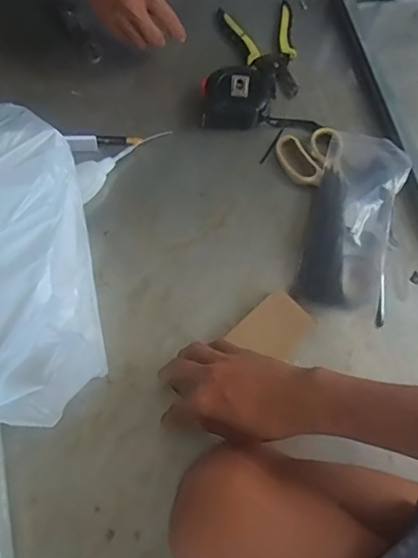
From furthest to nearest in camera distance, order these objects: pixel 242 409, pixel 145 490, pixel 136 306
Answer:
pixel 136 306
pixel 145 490
pixel 242 409

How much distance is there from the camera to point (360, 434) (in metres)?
0.38

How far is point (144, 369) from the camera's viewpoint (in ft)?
1.78

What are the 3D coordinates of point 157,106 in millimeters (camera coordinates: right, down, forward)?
(-65, -218, 636)

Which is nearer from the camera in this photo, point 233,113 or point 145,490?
point 145,490

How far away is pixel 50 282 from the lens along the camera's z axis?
431mm

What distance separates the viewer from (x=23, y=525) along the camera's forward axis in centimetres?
49.6

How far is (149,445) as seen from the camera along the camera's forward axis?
1.717ft

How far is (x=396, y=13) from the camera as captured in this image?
713 millimetres

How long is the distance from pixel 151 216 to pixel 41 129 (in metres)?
0.17

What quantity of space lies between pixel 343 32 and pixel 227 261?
1.206 feet

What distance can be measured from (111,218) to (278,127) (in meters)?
0.24

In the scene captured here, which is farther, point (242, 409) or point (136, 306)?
point (136, 306)

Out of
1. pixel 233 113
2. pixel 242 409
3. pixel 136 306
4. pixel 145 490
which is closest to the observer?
pixel 242 409

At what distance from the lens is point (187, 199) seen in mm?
613

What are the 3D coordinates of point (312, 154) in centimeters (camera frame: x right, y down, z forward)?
(12.7, -15.3, 62.6)

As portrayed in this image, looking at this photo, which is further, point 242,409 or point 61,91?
point 61,91

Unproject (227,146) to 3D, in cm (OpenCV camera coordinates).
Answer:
(2.3, -16.6, 63.1)

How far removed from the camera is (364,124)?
65.2 cm

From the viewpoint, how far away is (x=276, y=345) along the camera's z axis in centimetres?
55.5

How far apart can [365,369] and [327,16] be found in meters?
0.48

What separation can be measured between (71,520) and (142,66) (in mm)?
515

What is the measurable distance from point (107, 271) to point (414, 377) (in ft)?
1.14
